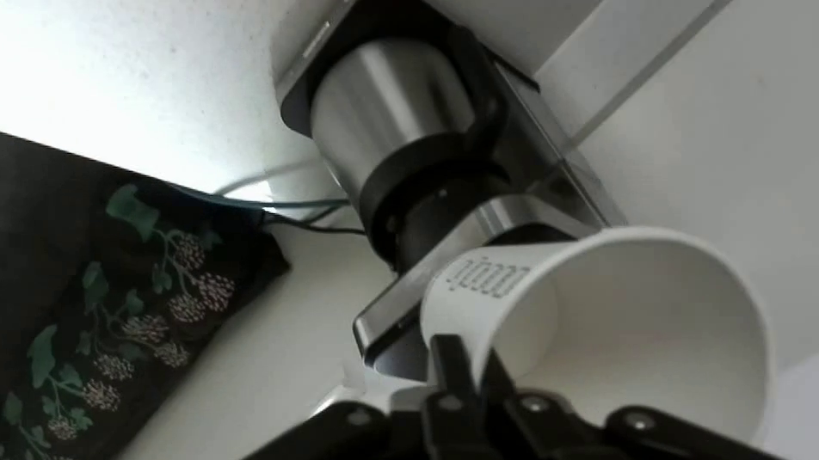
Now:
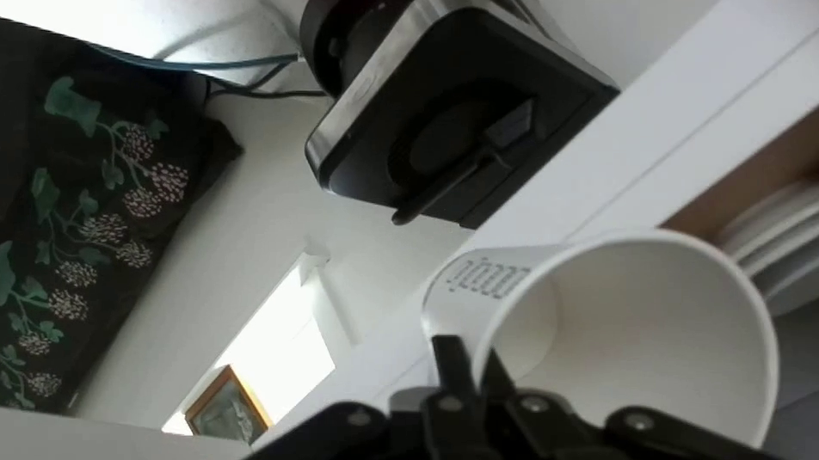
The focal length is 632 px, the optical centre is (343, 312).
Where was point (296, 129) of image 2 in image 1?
[344, 256]
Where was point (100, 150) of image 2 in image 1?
[153, 254]
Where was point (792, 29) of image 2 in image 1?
out of view
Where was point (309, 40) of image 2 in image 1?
[368, 208]
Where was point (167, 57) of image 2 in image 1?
[227, 193]
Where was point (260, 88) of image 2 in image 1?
[313, 223]
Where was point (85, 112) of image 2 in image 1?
[144, 218]
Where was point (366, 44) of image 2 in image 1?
[424, 231]
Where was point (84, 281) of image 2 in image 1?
[120, 375]
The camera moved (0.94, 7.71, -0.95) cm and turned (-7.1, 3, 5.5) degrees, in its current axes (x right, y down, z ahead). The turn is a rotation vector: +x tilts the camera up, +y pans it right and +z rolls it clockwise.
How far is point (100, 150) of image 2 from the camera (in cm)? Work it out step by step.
In image 1: (153, 254)
Lens distortion: small
With the camera's turn undone = (153, 254) rotated by (7.1, -3, -5.5) degrees = (104, 193)
Parallax in y = 193 − 150 = 43 px
Pixels from centre = 193 − 312 = -119 px
Depth = (focal length × move down − pixels from centre × move ahead) ÷ parallax = (632 × 7.71 − (-119) × (-0.95)) ÷ 43 = (4872.72 − 113.05) ÷ 43 = 4759.67 ÷ 43 = 110.7 cm
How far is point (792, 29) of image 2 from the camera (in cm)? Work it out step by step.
In image 1: out of view, so can't triangulate
Depth by eye ≈ 19.6 cm
